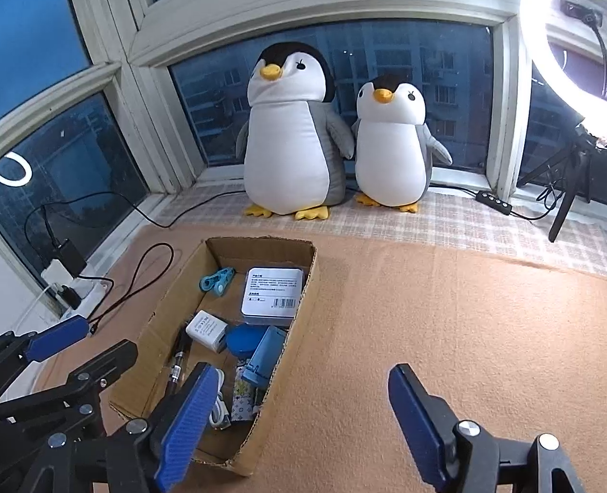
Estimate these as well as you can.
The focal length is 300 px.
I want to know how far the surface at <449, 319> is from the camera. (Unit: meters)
0.310

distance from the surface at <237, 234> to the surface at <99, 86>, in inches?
18.6

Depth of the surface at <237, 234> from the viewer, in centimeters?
51.1

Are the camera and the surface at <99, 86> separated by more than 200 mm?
Yep

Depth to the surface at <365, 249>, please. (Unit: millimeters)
422

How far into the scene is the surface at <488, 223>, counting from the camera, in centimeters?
42.4

